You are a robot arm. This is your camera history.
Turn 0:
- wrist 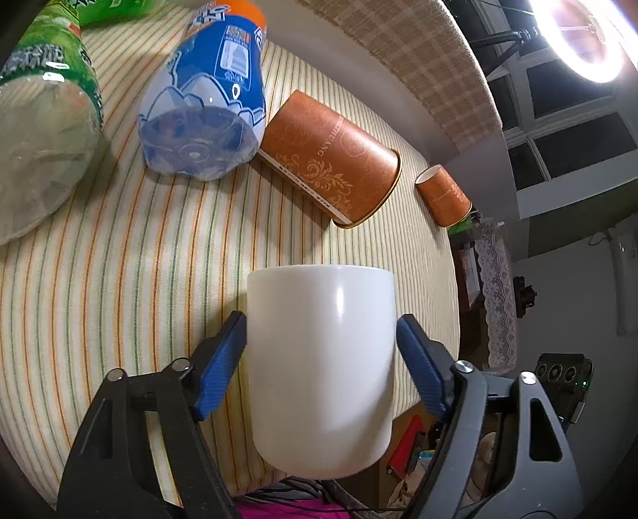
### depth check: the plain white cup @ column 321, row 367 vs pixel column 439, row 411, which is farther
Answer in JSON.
{"value": "plain white cup @ column 321, row 367"}

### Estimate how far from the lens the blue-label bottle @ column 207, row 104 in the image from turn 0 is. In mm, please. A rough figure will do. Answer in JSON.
{"value_mm": 74}

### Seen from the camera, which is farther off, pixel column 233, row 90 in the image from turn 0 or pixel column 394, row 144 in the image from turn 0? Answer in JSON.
{"value": "pixel column 394, row 144 in the image from turn 0"}

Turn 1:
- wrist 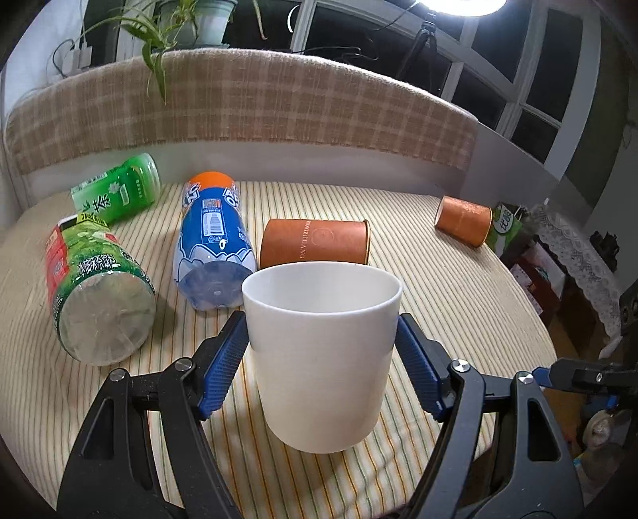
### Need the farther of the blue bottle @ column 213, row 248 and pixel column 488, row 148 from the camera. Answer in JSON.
{"value": "pixel column 488, row 148"}

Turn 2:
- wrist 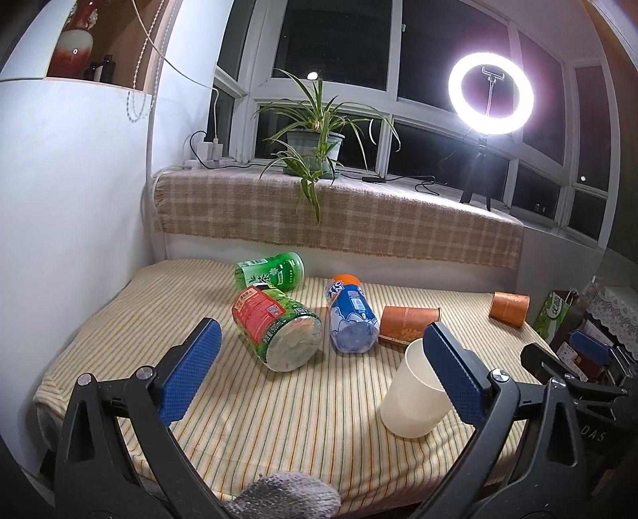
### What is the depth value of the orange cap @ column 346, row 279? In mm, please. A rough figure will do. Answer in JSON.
{"value_mm": 394}

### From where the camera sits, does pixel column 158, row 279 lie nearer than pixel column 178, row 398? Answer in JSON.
{"value": false}

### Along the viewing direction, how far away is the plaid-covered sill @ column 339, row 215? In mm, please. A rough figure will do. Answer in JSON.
{"value_mm": 492}

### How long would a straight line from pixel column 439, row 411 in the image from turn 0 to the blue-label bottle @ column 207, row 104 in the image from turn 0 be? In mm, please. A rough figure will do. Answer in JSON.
{"value_mm": 136}

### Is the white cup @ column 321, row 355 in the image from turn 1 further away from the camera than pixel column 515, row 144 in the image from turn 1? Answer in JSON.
{"value": false}

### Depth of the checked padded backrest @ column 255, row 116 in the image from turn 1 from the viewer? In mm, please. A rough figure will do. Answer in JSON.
{"value_mm": 296}

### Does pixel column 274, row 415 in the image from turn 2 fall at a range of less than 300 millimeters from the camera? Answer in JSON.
{"value": true}

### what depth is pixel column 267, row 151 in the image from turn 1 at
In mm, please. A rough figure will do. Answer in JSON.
{"value_mm": 345}

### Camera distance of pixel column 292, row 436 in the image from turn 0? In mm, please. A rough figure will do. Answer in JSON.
{"value_mm": 78}

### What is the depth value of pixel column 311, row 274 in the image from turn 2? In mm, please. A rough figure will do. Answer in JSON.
{"value_mm": 542}

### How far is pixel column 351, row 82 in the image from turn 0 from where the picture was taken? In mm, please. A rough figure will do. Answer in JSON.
{"value_mm": 301}

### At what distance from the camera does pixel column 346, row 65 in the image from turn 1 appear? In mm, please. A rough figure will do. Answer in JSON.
{"value_mm": 281}

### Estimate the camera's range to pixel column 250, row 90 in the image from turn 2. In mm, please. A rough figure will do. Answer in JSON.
{"value_mm": 1000}

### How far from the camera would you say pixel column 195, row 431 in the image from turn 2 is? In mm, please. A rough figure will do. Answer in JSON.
{"value_mm": 176}

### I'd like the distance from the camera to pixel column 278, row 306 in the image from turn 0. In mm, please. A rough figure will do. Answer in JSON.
{"value_mm": 89}

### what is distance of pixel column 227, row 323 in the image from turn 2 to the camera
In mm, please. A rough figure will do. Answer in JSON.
{"value_mm": 348}

